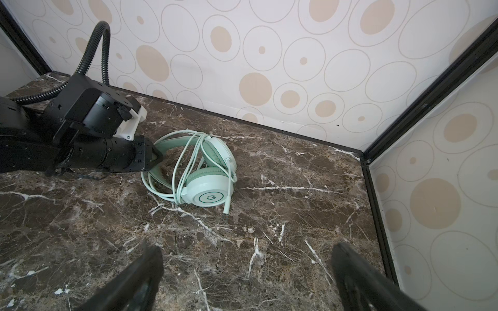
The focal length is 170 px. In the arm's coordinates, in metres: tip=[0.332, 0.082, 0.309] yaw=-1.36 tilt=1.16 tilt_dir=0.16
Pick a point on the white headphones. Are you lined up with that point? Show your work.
White headphones: pixel (205, 188)
Spot straight below the gripper: (228, 291)
Offset right in the picture ~ -0.054 m
Offset up in the picture ~ 0.138 m
Picture right, in the arm's axes = (cos(yaw), sin(yaw)) = (cos(-1.36), sin(-1.36)) = (0.209, -0.978)
Picture up, in the arm's axes = (-sin(yaw), cos(yaw)) = (0.978, 0.209)
Move = offset right * picture right + offset up * picture up = -0.054 * (0.209, -0.978) + 0.138 * (0.978, 0.209) = (0.124, 0.082) m
Goal = tip + move = (0.332, 0.082) + (0.124, 0.082) = (0.456, 0.164) m
Length of the move = sqrt(0.124**2 + 0.082**2) = 0.149 m
Lined up (within 0.02 m)? 0.149 >= 0.02, so no
